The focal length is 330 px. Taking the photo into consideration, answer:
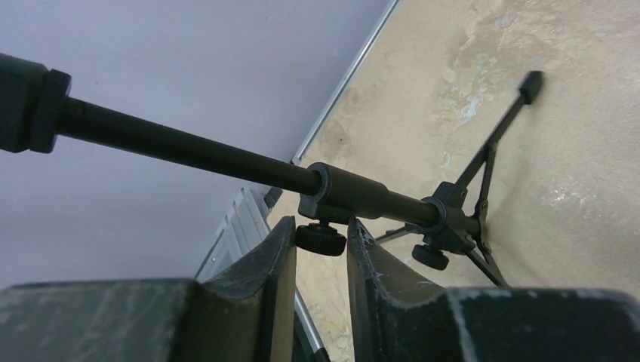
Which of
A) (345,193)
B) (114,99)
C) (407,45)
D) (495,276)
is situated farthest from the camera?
(114,99)

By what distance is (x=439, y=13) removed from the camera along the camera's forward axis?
1.004 feet

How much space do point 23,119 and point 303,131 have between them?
412 millimetres

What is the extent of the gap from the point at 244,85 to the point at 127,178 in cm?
19.0

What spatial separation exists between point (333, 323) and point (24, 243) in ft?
1.31

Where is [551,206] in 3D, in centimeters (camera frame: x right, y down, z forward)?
(14.2, 1.3, 20.5)

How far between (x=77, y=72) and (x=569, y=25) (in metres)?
0.43

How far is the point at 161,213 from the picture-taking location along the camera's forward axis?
0.47 metres

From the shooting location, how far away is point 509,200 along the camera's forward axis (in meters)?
0.23

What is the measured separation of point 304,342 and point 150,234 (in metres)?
0.29

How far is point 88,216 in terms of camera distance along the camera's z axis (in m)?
0.42

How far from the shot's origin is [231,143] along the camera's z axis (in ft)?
1.46

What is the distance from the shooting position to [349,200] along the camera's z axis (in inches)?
5.67

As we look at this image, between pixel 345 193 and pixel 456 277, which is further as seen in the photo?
pixel 456 277

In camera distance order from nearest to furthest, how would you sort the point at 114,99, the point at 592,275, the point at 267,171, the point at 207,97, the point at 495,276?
1. the point at 267,171
2. the point at 592,275
3. the point at 495,276
4. the point at 114,99
5. the point at 207,97

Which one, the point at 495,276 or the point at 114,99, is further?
the point at 114,99

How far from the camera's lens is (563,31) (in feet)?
0.73

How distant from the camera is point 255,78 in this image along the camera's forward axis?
40.4cm

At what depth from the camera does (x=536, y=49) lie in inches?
9.15

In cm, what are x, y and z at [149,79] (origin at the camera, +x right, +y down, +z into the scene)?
(-19.4, -11.6, 35.7)

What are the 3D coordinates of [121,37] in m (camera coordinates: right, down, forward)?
(-0.205, -0.148, 0.323)

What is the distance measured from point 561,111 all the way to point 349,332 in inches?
9.60

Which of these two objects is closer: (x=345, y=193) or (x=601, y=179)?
(x=345, y=193)
